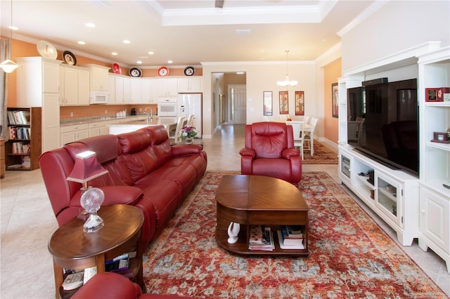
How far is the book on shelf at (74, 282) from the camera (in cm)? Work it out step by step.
Opposite edges: (61, 285), (83, 279)
Physical size ≈ 14.0 cm
Apparent size = √((83 - 61)² + (285 - 279)²) = 23 px
Focal length ≈ 280 px
Depth = focal length · physical size / apparent size = 280 · 14.0 / 23 = 170.4 cm
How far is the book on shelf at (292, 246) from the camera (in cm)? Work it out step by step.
Opposite edges: (278, 239), (303, 239)
Physical size ≈ 21.4 cm
Apparent size = 303 - 278 = 25 px
Depth = focal length · physical size / apparent size = 280 · 21.4 / 25 = 239.7 cm
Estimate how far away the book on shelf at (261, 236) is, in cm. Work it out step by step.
Opposite edges: (249, 239), (273, 239)
Physical size ≈ 21.4 cm
Apparent size = 273 - 249 = 24 px
Depth = focal length · physical size / apparent size = 280 · 21.4 / 24 = 249.7 cm
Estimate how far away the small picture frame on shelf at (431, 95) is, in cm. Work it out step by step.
Opposite edges: (431, 87), (431, 102)
Physical size ≈ 12.0 cm
Apparent size = 102 - 87 = 15 px
Depth = focal length · physical size / apparent size = 280 · 12.0 / 15 = 224.0 cm
